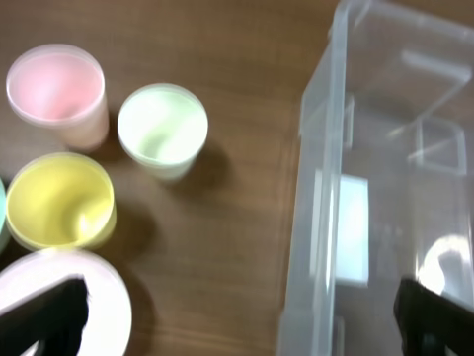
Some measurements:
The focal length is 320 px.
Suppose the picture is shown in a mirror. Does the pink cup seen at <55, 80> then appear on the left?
no
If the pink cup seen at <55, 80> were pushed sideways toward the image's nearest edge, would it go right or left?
left
